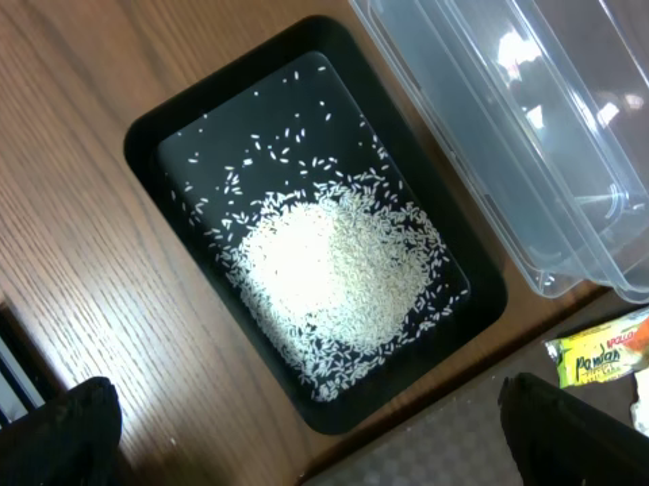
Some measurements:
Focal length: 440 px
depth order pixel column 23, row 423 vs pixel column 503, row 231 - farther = pixel column 503, row 231
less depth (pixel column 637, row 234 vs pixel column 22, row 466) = pixel column 22, row 466
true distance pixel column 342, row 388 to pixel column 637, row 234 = 27.2 cm
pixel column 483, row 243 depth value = 38.4 cm
